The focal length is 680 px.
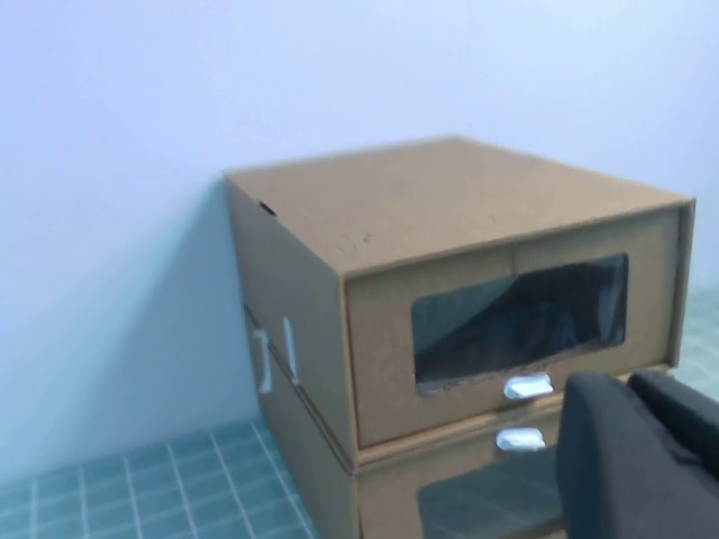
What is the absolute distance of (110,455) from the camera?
0.752 m

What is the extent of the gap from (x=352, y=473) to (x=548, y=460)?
17.3cm

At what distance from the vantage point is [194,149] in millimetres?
690

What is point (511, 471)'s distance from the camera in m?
0.526

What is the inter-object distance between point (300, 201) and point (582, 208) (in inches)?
8.96

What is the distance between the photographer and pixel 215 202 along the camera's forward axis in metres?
0.714

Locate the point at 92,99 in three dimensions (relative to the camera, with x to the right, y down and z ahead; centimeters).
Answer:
(-24.4, -16.9, 64.5)

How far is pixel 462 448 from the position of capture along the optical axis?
487 mm

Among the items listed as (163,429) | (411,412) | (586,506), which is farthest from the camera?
(163,429)

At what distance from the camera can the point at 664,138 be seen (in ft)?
2.940

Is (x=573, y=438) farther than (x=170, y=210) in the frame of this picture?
No

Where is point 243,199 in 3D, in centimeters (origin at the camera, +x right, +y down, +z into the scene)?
(-10.2, -7.5, 63.8)

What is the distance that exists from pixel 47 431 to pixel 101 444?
0.185ft

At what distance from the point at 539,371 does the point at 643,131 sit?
0.517 metres

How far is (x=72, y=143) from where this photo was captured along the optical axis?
2.132 feet

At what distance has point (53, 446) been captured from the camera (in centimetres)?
72.5

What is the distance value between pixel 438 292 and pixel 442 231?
0.049 metres

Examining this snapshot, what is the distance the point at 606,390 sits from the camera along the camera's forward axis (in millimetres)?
107

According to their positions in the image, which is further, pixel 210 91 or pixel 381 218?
pixel 210 91

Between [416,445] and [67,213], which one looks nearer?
[416,445]

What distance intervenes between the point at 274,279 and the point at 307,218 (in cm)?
7.3

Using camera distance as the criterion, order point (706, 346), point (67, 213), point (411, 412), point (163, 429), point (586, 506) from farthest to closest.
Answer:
1. point (706, 346)
2. point (163, 429)
3. point (67, 213)
4. point (411, 412)
5. point (586, 506)

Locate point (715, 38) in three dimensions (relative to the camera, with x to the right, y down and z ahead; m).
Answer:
(0.466, -0.309, 0.879)
